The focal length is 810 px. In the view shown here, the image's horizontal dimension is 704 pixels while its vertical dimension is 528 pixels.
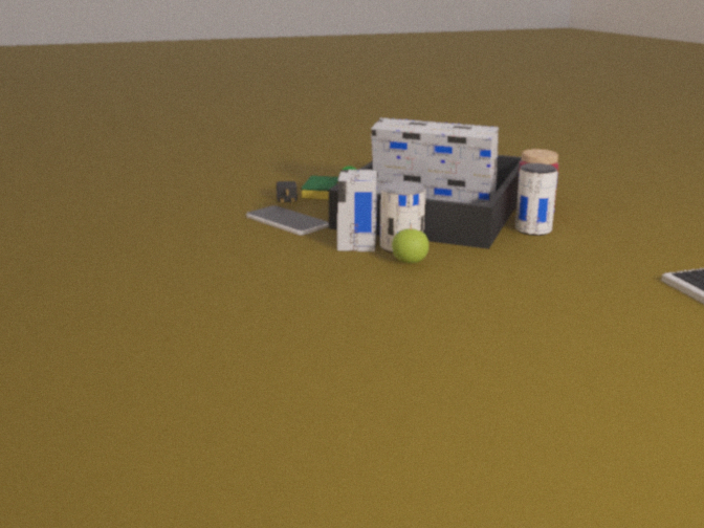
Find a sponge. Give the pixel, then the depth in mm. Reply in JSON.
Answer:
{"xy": [319, 187], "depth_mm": 1676}

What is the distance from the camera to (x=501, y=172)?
174.3cm

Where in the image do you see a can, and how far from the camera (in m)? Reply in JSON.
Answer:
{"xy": [535, 198], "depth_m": 1.441}

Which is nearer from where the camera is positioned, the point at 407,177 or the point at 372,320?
the point at 372,320

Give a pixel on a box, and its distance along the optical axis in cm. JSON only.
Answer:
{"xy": [437, 158], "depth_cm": 152.8}

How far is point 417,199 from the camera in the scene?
134.2 cm

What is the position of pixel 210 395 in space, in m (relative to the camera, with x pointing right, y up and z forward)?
(-0.162, -0.150, 0.927)

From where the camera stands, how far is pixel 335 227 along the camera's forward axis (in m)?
1.49

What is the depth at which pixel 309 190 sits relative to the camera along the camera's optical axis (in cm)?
167.1

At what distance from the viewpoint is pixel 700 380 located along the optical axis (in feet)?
3.17

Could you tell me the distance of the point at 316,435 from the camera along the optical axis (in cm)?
85.1

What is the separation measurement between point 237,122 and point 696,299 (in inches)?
62.76

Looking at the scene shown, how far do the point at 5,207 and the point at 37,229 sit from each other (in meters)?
0.17

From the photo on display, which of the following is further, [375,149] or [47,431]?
[375,149]

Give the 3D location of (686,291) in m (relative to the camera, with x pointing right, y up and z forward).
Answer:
(0.505, -0.042, 1.212)

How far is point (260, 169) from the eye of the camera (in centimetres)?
191.1

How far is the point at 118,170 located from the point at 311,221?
616mm

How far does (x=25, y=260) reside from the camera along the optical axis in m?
1.33

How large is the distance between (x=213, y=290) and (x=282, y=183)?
49.5 cm
